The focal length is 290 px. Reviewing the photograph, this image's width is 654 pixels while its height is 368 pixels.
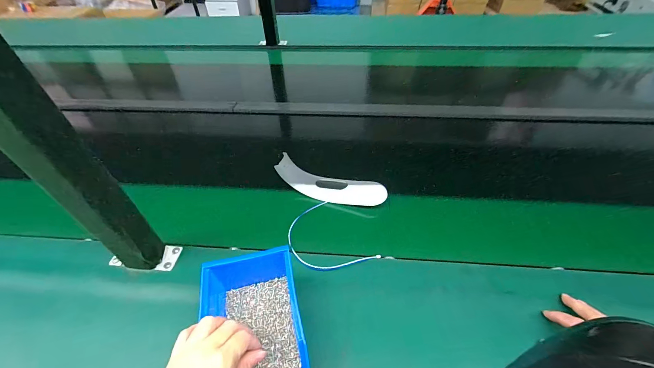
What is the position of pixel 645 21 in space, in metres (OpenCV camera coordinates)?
(1.201, -0.615, 1.075)

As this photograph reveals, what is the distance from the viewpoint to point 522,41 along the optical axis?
1.642 m

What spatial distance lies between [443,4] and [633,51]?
1282 millimetres

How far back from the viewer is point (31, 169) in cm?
27.8

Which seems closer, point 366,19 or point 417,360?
point 417,360

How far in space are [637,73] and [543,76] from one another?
569 millimetres

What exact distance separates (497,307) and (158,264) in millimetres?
481

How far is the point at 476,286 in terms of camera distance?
39.6cm

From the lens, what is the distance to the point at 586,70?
139.9 centimetres

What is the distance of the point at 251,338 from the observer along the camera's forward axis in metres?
0.297

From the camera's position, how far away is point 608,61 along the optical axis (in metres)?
1.270

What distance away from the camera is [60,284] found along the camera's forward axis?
41.0 centimetres

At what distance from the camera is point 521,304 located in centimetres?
37.7

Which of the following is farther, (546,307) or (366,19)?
(366,19)

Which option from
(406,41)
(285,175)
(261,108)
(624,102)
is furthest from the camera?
(406,41)

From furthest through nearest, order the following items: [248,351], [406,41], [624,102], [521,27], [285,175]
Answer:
[406,41], [521,27], [624,102], [285,175], [248,351]

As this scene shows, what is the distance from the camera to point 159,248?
1.387 ft

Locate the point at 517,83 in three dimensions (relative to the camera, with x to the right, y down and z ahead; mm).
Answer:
(1240, -655, 1857)

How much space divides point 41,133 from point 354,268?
1.318 feet

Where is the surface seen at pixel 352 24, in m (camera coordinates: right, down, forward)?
(0.205, -1.271, 2.264)

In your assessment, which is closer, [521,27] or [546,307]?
[546,307]

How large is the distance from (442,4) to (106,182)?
8.010ft

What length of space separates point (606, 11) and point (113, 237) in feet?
6.497
